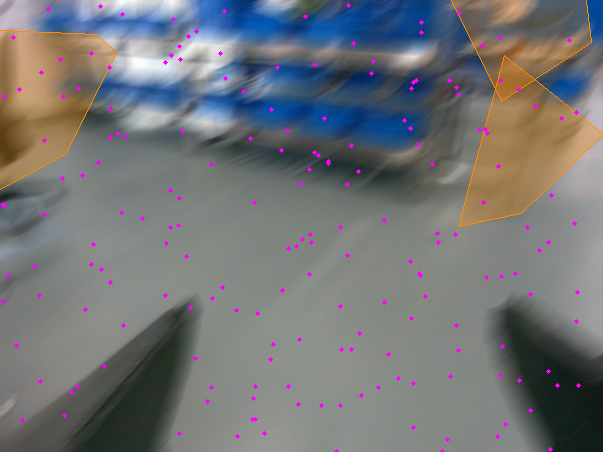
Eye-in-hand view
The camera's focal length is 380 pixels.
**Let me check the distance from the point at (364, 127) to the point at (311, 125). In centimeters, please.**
I'd say 41 centimeters.

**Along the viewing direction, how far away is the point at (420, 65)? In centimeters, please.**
About 201 centimeters from the camera.

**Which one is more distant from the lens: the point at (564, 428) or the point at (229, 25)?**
The point at (229, 25) is more distant.

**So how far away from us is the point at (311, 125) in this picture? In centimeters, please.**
Somewhere near 258 centimeters.

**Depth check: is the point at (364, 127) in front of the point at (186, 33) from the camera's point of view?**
yep

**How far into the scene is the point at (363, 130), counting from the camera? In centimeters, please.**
Roughly 236 centimeters from the viewpoint.

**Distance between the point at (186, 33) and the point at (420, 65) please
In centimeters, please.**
Looks like 181 centimeters.

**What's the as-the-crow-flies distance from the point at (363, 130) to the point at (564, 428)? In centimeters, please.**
About 240 centimeters, straight-line.

